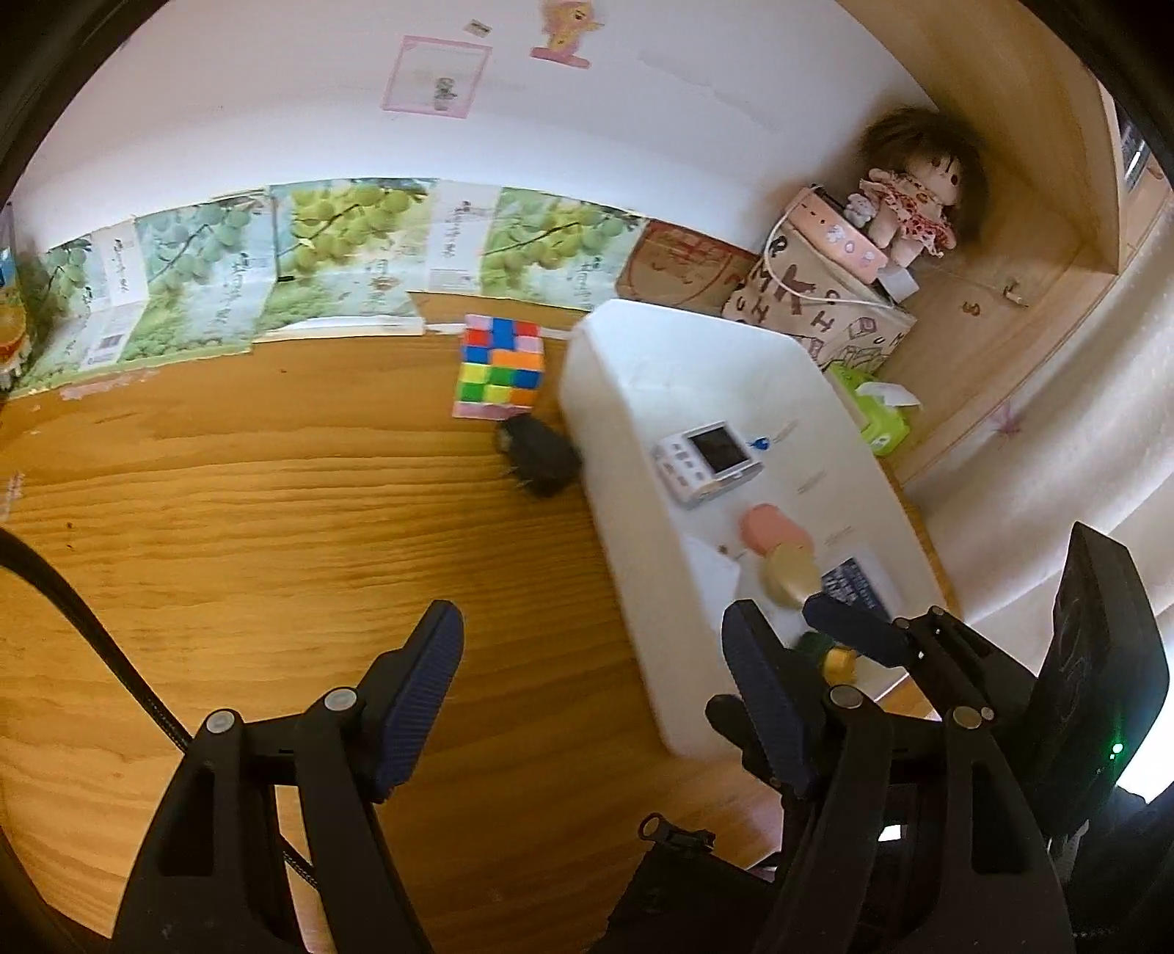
The distance between the lens and the black plug at (540, 459) is 11.6 inches.
The depth of the doll at (918, 199) is 12.8 inches.
Looking at the multicoloured puzzle cube at (501, 368) and the green tissue pack at (881, 412), the one further back is the green tissue pack.
Side to side, the width of the black plug at (540, 459) is about 1.8 inches.
